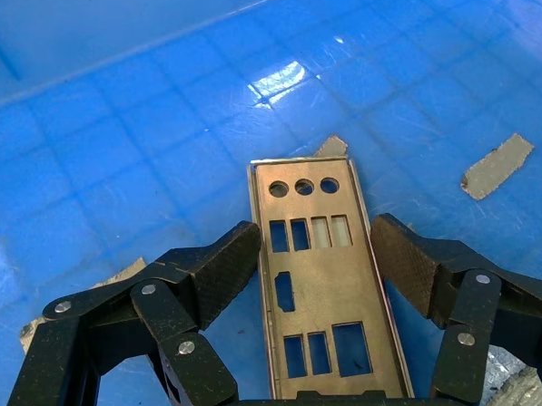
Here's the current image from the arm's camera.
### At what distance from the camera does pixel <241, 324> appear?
6.7 in

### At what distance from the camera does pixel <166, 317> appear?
3.9 in

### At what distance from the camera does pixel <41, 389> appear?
3.2 in

